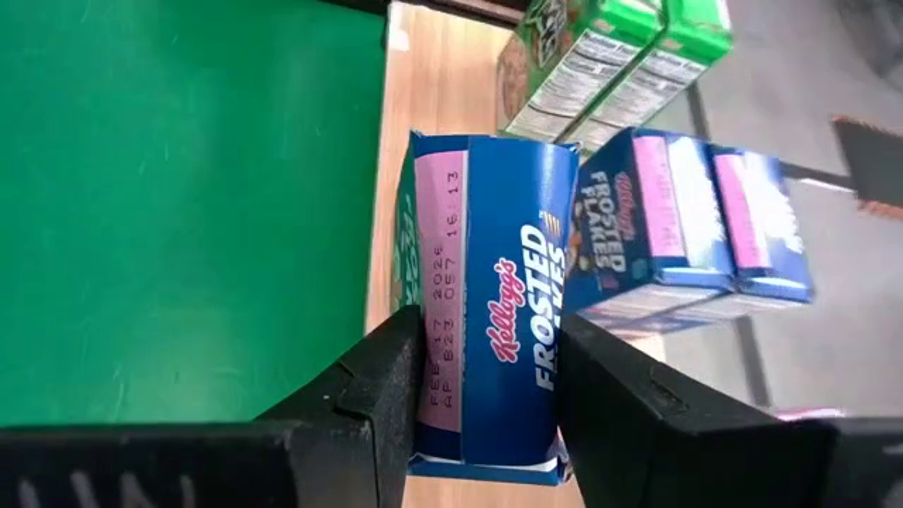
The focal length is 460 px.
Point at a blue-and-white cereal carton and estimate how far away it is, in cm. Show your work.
Position in the image: (487, 284)
Edge pixels: (476, 479), (489, 135)
Size in pixels = sqrt((489 - 476)^2 + (479 - 135)^2) = 344 px
True size ≈ 6.9 cm
Distance from the camera = focal length * true size / size in pixels = 460 * 6.9 / 344 = 9.2 cm
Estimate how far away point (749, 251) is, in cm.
19.0
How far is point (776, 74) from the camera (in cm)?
202.3
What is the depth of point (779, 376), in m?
1.435
